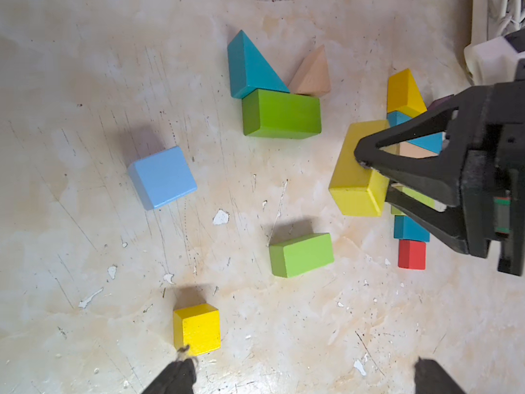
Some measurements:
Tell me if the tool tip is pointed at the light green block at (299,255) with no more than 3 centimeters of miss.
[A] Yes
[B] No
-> [B] No
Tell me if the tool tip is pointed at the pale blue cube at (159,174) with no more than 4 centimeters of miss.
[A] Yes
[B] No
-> [B] No
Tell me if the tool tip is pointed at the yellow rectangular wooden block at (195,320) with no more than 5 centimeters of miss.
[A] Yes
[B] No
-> [B] No
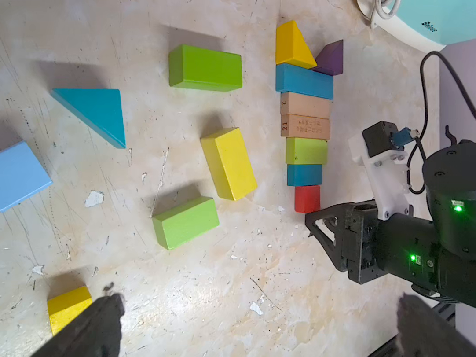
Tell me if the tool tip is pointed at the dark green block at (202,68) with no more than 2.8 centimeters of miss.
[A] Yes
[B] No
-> [B] No
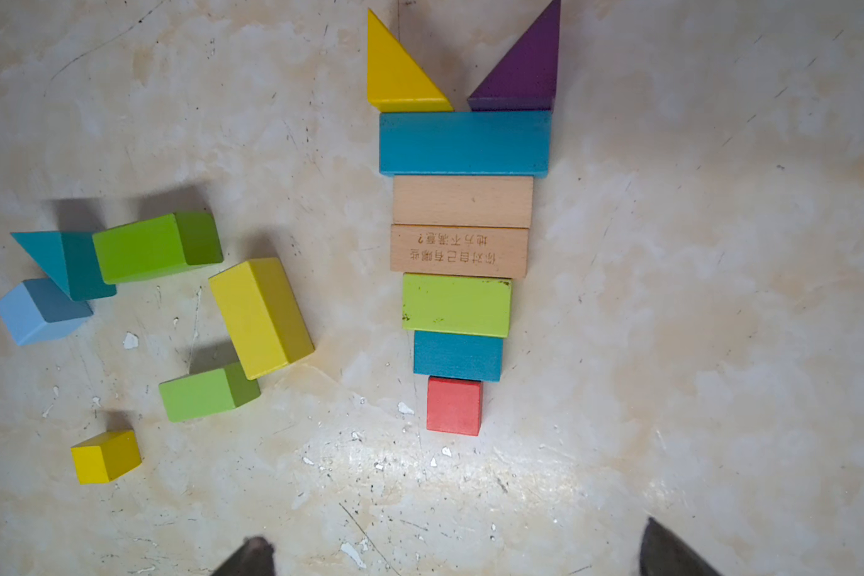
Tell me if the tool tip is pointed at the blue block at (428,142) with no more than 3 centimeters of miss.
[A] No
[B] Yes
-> [A] No
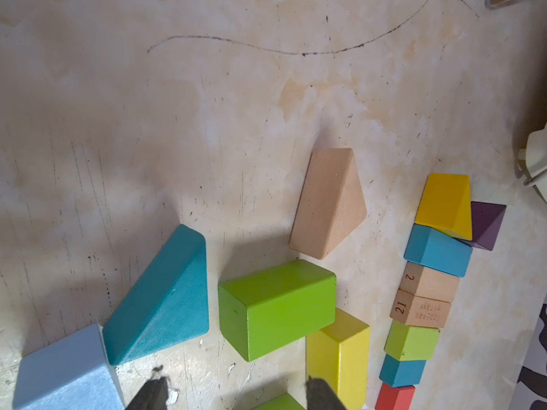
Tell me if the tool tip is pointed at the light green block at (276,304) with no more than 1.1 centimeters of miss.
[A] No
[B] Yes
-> [A] No
